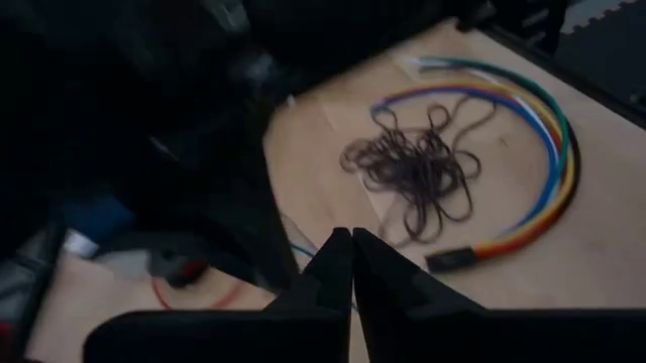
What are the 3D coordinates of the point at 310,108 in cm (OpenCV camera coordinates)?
(-2.2, -11.5, 49.5)

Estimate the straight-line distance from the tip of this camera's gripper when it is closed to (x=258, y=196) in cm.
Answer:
4.0

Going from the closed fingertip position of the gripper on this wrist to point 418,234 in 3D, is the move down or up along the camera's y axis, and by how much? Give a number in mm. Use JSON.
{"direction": "down", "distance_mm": 28}

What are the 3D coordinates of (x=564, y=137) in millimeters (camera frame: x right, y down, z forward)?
(224, -44, 303)

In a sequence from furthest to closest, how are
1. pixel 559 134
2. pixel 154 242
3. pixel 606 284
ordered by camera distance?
pixel 559 134, pixel 606 284, pixel 154 242

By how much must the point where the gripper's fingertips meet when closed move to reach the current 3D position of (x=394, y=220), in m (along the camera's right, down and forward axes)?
(0.059, 0.017, 0.218)

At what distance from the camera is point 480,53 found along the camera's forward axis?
16.86 inches

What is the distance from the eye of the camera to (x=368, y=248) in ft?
0.289

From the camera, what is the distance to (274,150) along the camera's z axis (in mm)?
467

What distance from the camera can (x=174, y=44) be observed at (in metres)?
0.092

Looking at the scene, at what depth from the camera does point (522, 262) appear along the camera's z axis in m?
0.261

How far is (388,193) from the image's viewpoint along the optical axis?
1.148 feet

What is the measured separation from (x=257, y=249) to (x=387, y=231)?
22.0cm

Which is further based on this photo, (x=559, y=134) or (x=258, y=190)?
(x=559, y=134)

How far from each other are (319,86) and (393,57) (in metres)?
0.121

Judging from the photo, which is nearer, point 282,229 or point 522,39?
point 282,229

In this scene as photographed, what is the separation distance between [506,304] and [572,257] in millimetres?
63

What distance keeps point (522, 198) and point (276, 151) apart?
30.6cm

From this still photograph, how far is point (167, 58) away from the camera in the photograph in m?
0.091

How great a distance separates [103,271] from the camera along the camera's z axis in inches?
17.62

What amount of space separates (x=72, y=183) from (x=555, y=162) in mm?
347

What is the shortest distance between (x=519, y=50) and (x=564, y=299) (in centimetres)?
30.9

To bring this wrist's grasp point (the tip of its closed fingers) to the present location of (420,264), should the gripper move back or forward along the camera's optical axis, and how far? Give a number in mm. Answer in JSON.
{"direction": "forward", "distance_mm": 181}

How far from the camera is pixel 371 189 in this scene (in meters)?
0.362

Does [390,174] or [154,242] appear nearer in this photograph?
[154,242]

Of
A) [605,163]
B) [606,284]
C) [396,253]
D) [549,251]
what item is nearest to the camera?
[396,253]

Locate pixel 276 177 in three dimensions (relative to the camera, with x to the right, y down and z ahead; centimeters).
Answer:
(-6.5, -0.8, 43.1)
